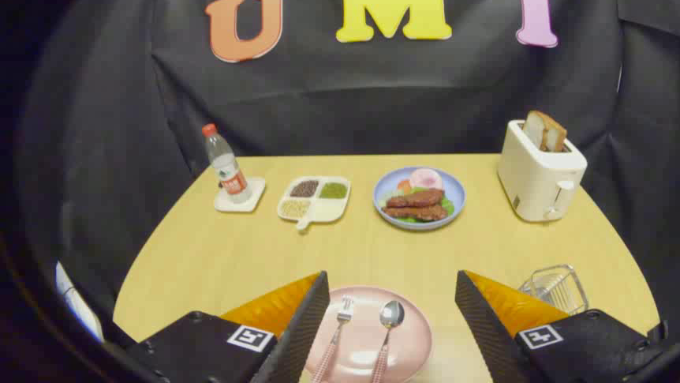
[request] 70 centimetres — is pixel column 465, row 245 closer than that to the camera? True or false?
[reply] True
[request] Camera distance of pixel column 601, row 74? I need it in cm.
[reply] About 44.5 centimetres.
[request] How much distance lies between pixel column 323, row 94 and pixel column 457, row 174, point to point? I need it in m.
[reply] ~0.503 metres
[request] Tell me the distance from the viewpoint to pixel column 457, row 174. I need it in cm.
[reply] The camera is 56.0 centimetres from pixel column 457, row 174.
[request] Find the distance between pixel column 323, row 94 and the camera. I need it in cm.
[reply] It's 76.2 centimetres away.
